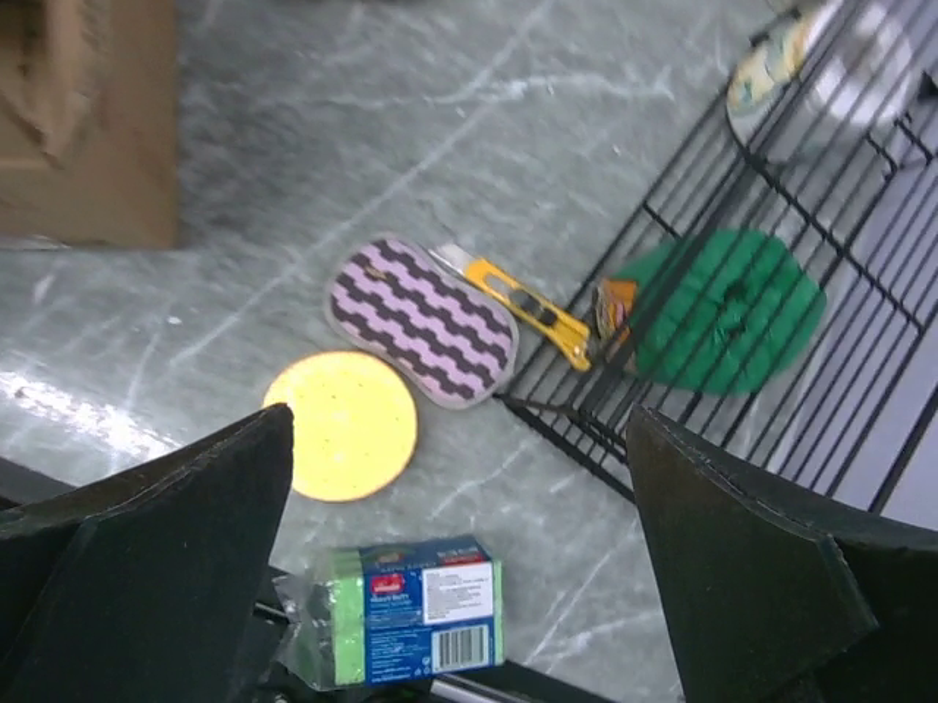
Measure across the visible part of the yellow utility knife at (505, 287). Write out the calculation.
Physical span ≈ 14.1 cm
Opposite edges: (450, 245), (588, 352)
Apparent span = √((588 - 450)² + (352 - 245)²) = 175 px
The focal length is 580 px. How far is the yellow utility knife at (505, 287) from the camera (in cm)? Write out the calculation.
Depth = focal length × physical span / apparent span = 580 × 14.1 / 175 = 46.7 cm
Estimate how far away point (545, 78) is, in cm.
49.3
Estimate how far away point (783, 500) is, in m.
0.09
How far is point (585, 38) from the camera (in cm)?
50.3
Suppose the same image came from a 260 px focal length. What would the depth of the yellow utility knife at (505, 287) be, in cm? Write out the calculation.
Depth = focal length × physical span / apparent span = 260 × 14.1 / 175 = 20.9 cm
